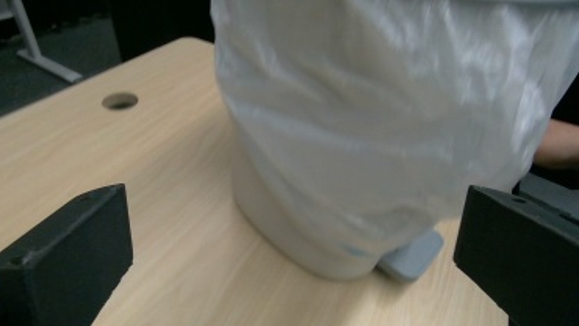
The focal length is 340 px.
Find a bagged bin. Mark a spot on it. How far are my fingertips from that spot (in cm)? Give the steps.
Where the fingertips would meet: pixel (291, 196), depth ≈ 11.4 cm
Bagged bin: pixel (393, 85), depth ≈ 15.9 cm
Forward = object depth - fingertip depth = 15.9 - 11.4 = 4.5 cm
Right of the fingertips ≈ 5.2 cm
Down from the fingertips ≈ -4.9 cm
Distance = √(forward² + right² + down²) = √(4.5² + 5.2² + (-4.9)²) = 8.4 cm
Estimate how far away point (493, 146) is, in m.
0.149
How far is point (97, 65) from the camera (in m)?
1.858
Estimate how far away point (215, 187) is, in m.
0.378
